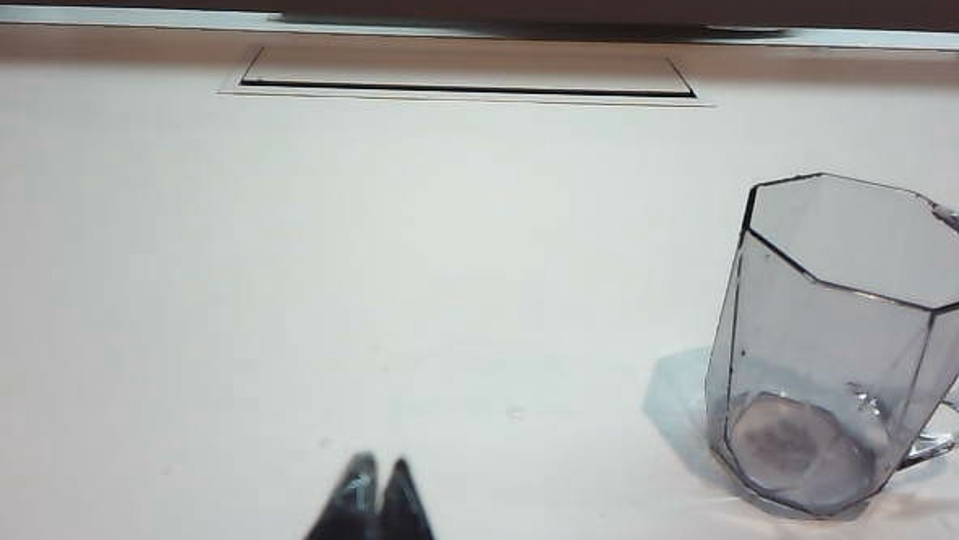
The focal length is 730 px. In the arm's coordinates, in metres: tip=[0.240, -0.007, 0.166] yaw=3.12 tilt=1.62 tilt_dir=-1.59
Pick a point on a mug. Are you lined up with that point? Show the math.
Mug: pixel (838, 344)
Spot straight below the gripper: below the picture
Offset right in the picture ≈ 0.123 m
Offset up in the picture ≈ 0.111 m
Picture right, in the arm's axes = (cos(yaw), sin(yaw)) = (cos(3.12), sin(3.12)) = (-1.000, 0.022)
Picture up, in the arm's axes = (-sin(yaw), cos(yaw)) = (-0.022, -1.000)
Move = offset right · picture right + offset up · picture up = 0.123 · (-1.000, 0.022) + 0.111 · (-0.022, -1.000) = (-0.125, -0.108) m
Goal = tip + move = (0.240, -0.007) + (-0.125, -0.108) = (0.115, -0.115) m
Length of the move = √((-0.125)² + (-0.108)²) = 0.165 m
Lined up (within 0.02 m)? 0.165 ≥ 0.02, so no
